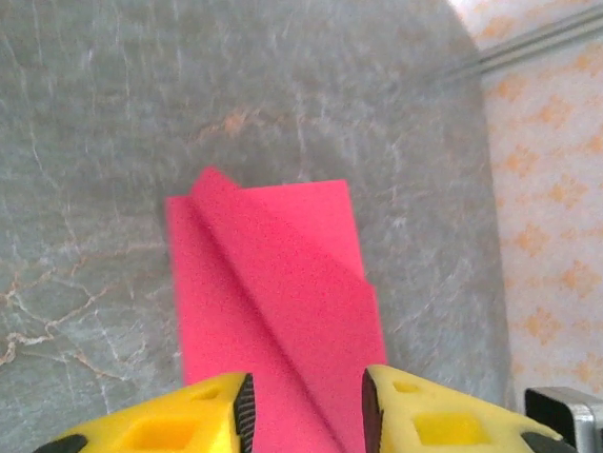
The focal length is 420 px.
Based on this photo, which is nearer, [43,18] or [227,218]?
[43,18]

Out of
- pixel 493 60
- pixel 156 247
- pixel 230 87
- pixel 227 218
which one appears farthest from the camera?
pixel 493 60

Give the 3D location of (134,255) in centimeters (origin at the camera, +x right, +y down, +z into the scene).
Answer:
(-7.4, 1.3, 18.2)

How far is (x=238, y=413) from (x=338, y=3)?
362 mm

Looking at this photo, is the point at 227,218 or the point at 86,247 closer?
the point at 86,247

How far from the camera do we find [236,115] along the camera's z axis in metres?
0.243

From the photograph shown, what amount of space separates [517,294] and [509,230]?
4.32 inches

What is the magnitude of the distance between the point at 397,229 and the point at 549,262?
0.423m

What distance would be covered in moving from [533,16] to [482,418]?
2.617 ft

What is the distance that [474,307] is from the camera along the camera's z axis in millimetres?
522

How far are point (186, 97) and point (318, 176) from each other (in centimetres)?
11.3

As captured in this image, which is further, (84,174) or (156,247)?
(156,247)

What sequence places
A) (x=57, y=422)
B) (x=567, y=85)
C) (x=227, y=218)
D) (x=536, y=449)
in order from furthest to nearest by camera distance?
(x=567, y=85)
(x=227, y=218)
(x=57, y=422)
(x=536, y=449)

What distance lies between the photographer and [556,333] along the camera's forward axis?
640 millimetres

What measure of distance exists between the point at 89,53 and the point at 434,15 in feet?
1.682

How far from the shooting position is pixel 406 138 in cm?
43.0

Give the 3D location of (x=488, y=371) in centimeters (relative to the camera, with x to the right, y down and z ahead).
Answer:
(24.5, 18.9, 53.2)

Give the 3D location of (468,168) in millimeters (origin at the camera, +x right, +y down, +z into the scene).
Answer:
(238, -83, 587)

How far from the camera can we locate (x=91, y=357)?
162 mm

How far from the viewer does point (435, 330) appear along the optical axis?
0.419m

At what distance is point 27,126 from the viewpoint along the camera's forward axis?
0.157 meters

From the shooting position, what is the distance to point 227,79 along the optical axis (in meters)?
0.242

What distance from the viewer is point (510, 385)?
606 mm
